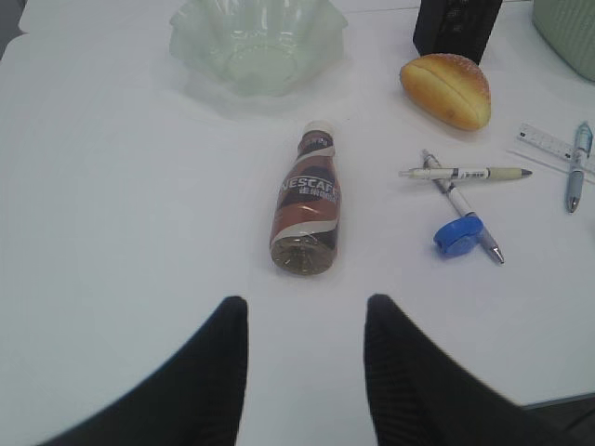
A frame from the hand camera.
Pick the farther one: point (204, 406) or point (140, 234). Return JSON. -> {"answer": "point (140, 234)"}
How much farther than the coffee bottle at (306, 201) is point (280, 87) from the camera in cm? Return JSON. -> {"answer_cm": 18.0}
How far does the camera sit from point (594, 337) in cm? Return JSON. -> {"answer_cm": 37.4}
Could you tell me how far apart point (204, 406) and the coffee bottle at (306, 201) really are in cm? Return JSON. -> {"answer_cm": 31.6}
